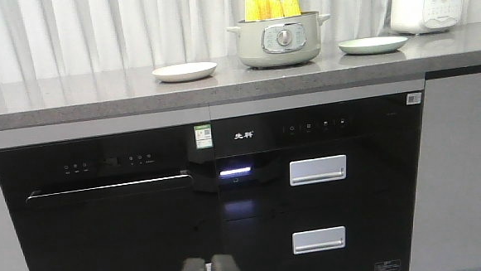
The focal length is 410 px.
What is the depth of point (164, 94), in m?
1.059
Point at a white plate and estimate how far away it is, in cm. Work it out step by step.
Pixel: (181, 75)
Endpoints: (156, 76), (214, 68)
Size in the image = √((214 − 156)² + (76 − 68)²) = 59 px
Physical size ≈ 16.7 cm
Distance from the camera = focal length × physical size ÷ size in the image = 410 × 16.7 ÷ 59 = 116.1 cm
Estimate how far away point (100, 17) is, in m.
1.566
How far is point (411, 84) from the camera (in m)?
1.114
